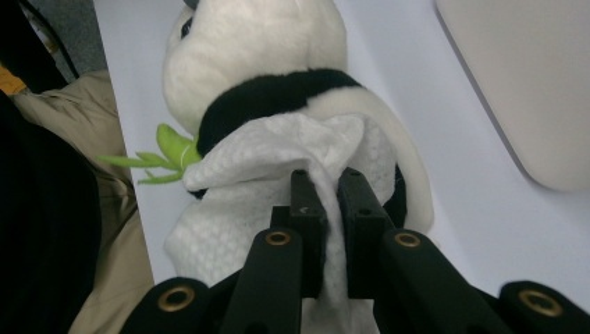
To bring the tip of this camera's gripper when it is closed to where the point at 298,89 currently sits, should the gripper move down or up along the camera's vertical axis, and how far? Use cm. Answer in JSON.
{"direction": "up", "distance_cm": 4.4}

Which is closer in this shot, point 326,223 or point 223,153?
point 326,223

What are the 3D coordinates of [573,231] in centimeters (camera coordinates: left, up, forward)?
(-23.6, -5.5, 25.4)

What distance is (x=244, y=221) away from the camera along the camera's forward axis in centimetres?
10.0

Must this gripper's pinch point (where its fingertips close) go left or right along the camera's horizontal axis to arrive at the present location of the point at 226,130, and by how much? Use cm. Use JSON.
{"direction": "left", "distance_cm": 4.2}

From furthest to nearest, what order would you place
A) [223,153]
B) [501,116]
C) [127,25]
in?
[127,25] → [501,116] → [223,153]

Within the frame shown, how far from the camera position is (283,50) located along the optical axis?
0.152 m

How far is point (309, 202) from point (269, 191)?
27 mm

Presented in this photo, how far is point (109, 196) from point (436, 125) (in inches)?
15.00

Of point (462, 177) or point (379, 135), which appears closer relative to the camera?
point (379, 135)

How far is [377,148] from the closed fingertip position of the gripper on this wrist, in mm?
28

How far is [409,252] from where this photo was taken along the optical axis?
6.5cm

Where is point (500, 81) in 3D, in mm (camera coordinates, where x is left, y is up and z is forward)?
(-180, 75, 262)

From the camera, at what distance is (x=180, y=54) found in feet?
0.528

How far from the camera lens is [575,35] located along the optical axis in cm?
19.5

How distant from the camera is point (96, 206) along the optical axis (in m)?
0.344

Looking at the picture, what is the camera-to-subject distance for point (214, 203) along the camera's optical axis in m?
0.106

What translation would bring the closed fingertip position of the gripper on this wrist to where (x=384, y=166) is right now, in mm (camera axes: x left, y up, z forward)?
(-27, 7, 9)

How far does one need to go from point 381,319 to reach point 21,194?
1.173 ft

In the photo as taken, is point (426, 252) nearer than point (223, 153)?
Yes

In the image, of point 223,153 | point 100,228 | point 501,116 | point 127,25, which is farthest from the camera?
point 100,228

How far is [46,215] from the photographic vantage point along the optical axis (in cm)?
29.7

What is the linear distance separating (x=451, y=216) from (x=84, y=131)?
40.3cm

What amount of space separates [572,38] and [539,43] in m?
0.023

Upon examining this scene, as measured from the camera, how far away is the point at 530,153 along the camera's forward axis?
0.253m

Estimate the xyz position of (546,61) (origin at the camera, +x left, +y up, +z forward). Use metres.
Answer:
(-0.182, 0.076, 0.217)

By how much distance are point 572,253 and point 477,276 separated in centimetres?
8.4
